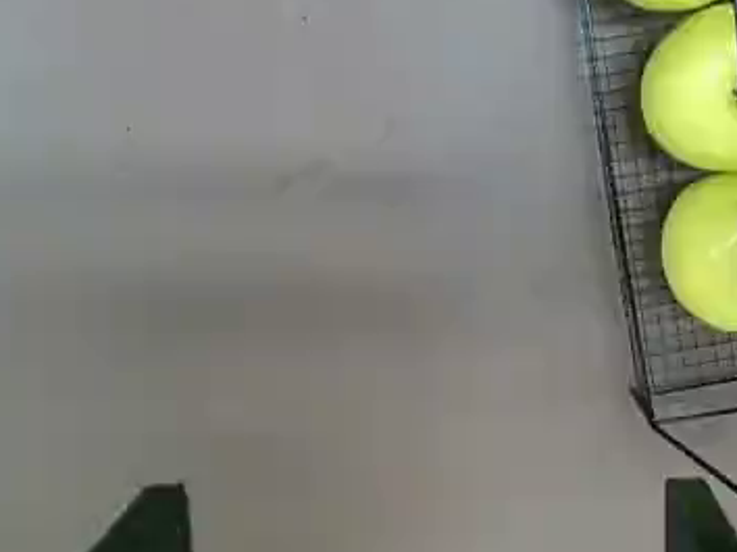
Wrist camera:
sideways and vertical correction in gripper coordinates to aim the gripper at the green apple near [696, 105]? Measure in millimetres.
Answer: Right: 142 mm, up: 75 mm
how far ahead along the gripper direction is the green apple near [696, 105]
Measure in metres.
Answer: 0.36 m
